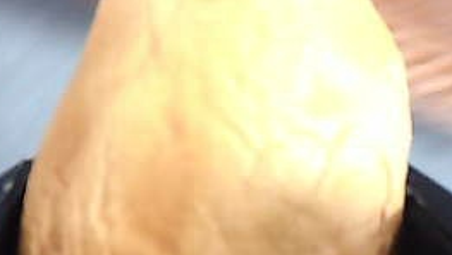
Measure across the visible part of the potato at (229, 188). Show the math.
True size ≈ 5.0 cm
Edges: (32, 171), (402, 203)
Size in the image = sqrt((402 - 32)^2 + (203 - 171)^2) = 371 px
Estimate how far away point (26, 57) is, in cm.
32.3
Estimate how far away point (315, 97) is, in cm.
9.6
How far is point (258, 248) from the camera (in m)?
0.09
